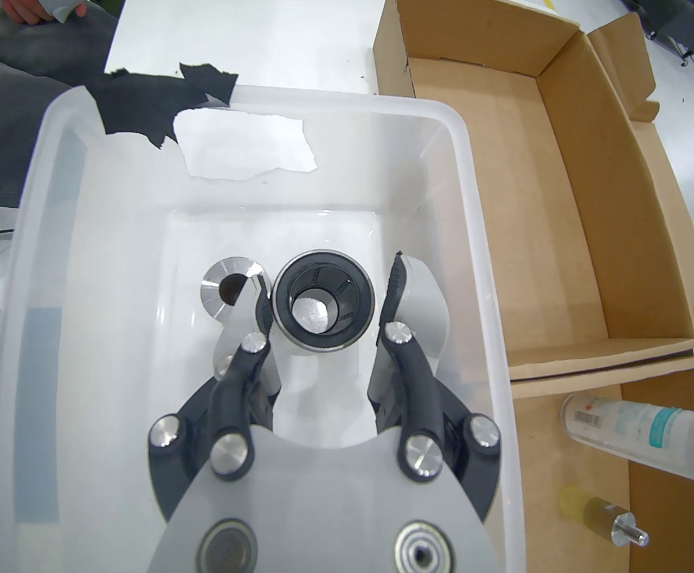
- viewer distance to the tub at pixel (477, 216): 12.1cm
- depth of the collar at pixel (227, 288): 14.5cm
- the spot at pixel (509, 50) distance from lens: 25.9cm
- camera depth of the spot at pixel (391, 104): 12.8cm
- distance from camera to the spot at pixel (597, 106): 22.8cm
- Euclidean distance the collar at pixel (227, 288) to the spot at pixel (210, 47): 25.8cm
